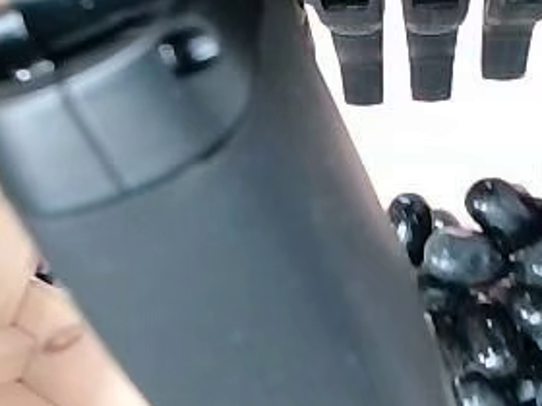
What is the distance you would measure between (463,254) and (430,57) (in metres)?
0.067

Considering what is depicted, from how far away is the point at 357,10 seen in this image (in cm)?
12.4

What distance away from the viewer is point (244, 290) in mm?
60

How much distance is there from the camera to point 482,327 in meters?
0.182

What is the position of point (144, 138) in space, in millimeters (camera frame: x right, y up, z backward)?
(-11, 6, -52)

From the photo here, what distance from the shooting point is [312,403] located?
68mm

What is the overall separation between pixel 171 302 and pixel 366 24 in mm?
95

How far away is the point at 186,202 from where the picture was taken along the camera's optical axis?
5.5 centimetres

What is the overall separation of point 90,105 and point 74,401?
0.363 m

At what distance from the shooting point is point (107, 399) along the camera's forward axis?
14.38 inches

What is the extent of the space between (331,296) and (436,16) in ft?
0.278

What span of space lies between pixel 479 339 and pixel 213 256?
14.8cm

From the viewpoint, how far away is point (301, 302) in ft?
0.204

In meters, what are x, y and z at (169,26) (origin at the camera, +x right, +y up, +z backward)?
(-0.009, 0.015, -0.051)

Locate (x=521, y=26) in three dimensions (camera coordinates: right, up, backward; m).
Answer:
(0.059, 0.042, -0.129)

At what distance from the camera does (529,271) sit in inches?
6.98

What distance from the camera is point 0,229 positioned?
365 mm

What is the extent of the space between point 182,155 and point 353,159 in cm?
2.1
